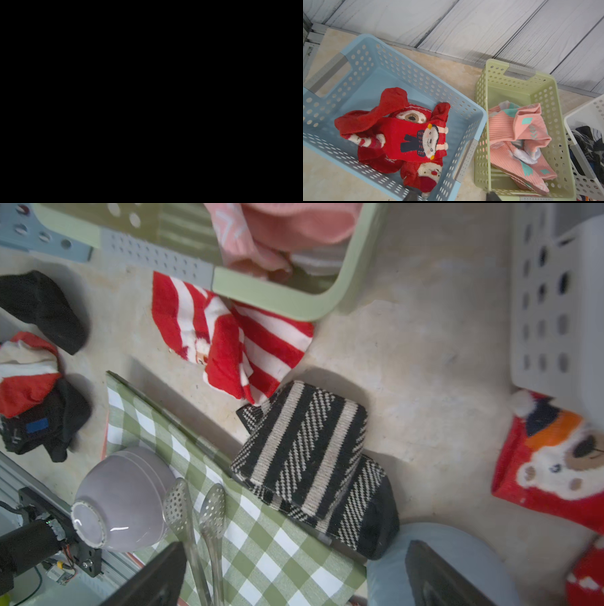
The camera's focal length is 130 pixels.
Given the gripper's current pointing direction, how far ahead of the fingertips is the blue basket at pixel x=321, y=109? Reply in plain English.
In the gripper's forward direction, the gap from the tips to the blue basket at pixel x=321, y=109 measures 16.6 cm.
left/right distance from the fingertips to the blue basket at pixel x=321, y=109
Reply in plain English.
The left/right gap between the gripper fingers and the blue basket at pixel x=321, y=109 measures 23.6 cm to the left.
